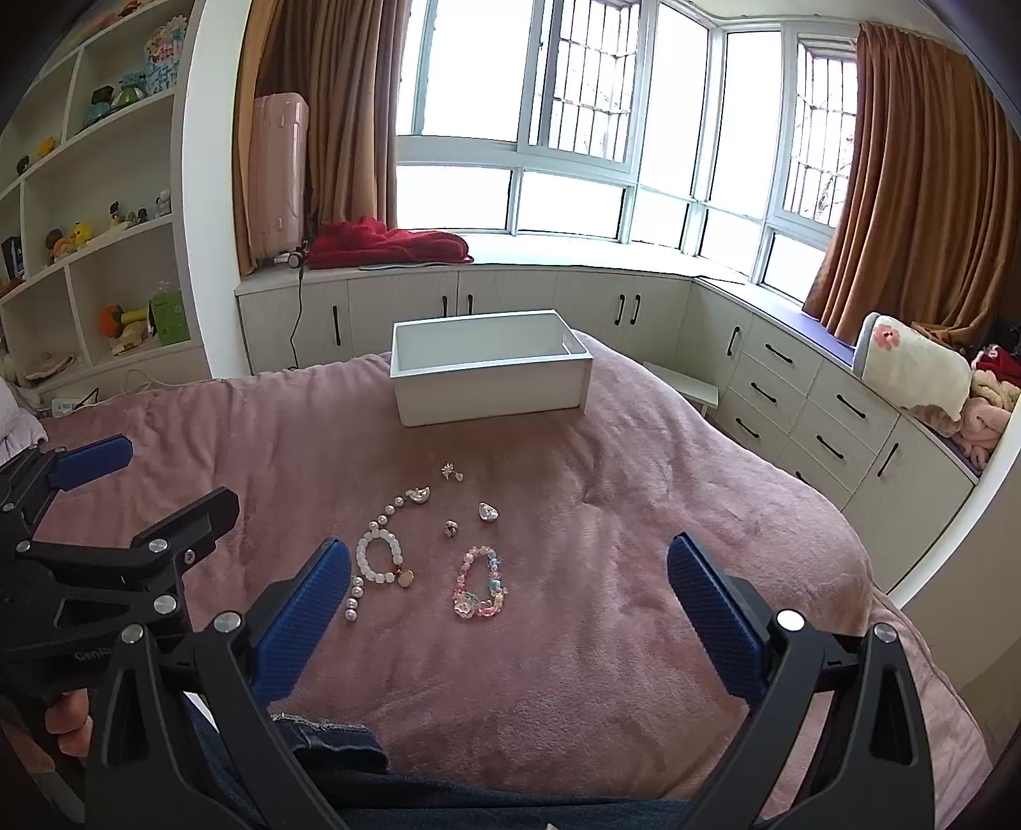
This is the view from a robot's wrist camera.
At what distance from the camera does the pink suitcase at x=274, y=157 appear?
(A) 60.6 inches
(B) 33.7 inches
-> (B) 33.7 inches
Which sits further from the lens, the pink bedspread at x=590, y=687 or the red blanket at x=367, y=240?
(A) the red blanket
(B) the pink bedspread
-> (A) the red blanket
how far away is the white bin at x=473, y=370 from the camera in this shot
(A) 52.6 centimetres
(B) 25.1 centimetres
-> (A) 52.6 centimetres
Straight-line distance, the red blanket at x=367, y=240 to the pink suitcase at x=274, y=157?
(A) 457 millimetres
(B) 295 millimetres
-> (A) 457 millimetres
